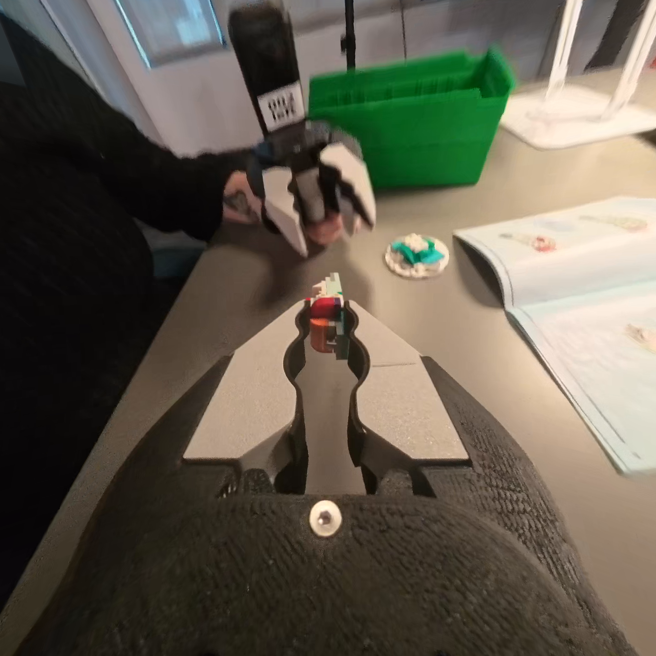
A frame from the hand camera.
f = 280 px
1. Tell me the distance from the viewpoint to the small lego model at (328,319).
The camera is 14.3 centimetres from the small lego model at (328,319).
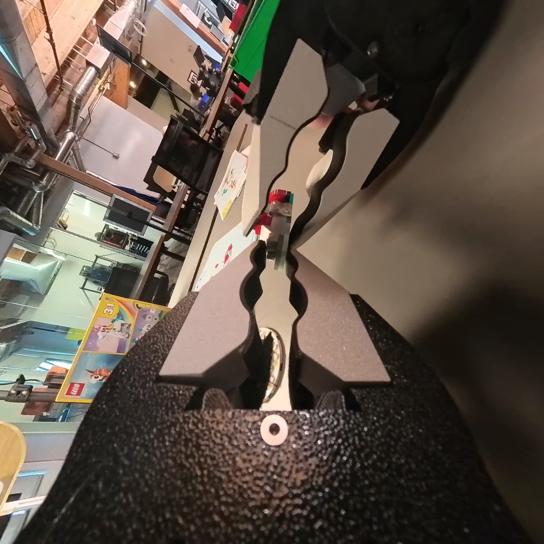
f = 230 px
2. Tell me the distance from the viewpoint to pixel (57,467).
The camera is 356.4 centimetres from pixel (57,467).
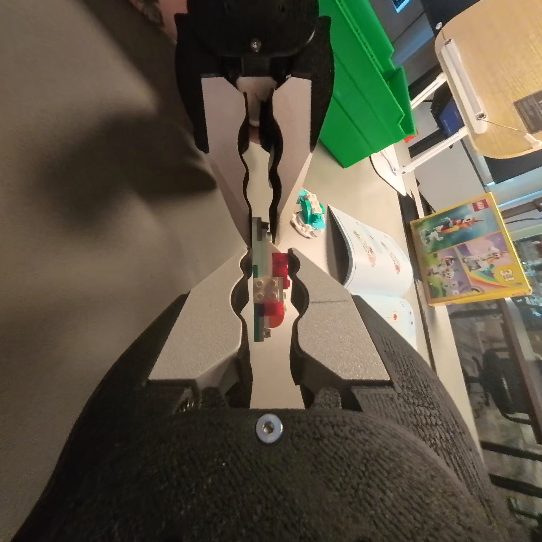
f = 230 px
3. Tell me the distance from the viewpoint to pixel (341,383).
The camera is 6.3 centimetres from pixel (341,383).
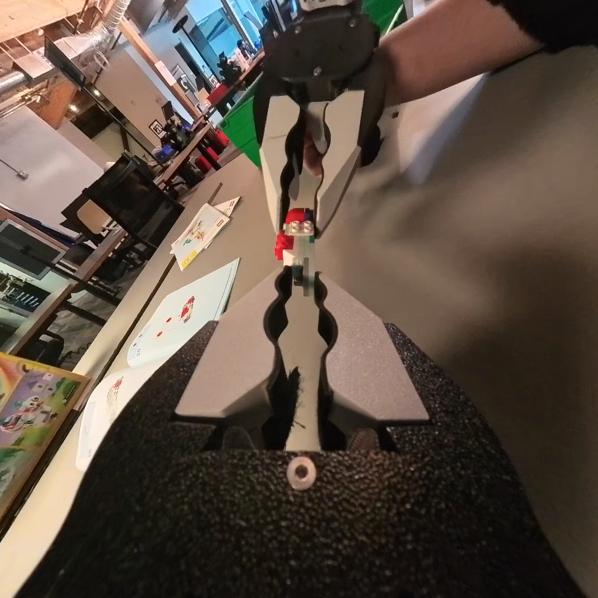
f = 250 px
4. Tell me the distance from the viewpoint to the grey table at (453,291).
The camera is 15.2 centimetres from the grey table at (453,291).
